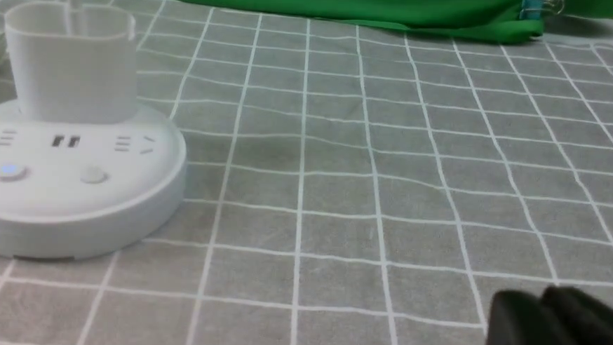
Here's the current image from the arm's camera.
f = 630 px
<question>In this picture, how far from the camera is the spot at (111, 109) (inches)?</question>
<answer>15.1 in</answer>
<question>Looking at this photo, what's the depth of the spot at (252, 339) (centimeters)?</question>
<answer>30.7 cm</answer>
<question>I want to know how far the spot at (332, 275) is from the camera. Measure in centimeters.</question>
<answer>34.8 cm</answer>
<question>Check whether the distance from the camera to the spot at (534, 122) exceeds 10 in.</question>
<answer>yes</answer>
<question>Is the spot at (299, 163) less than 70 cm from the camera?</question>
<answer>yes</answer>
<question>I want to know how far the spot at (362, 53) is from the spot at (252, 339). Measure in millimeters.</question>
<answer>357 mm</answer>
